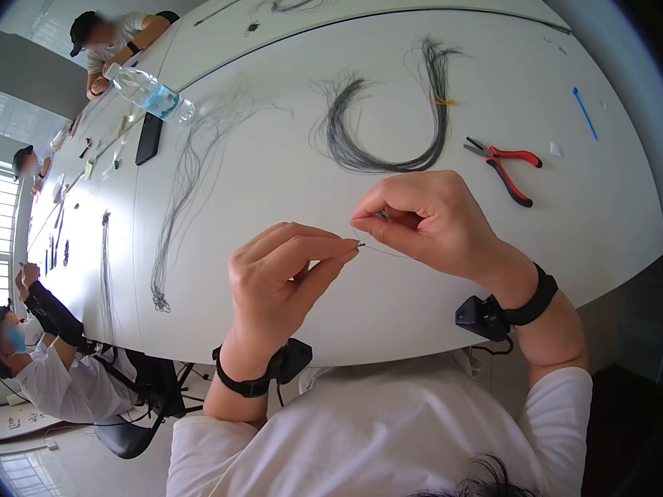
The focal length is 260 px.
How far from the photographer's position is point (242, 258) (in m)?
0.173

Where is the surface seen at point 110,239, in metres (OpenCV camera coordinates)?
(-0.551, -0.022, 0.457)

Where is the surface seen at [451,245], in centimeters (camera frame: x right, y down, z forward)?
(8.5, -0.2, 16.6)

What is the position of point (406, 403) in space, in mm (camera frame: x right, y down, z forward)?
(79, 157, 215)

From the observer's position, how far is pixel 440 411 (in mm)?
198

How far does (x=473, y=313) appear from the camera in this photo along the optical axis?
0.731 feet

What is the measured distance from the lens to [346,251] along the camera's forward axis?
18.6 cm

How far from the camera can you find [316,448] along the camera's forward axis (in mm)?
175

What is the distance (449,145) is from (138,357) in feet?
4.024

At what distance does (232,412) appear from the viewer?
9.81 inches

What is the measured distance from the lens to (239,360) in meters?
0.207

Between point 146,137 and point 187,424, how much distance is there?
23.25 inches

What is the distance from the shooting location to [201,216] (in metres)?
0.375

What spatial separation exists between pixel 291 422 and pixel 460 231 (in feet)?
0.763

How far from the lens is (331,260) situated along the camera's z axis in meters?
0.185
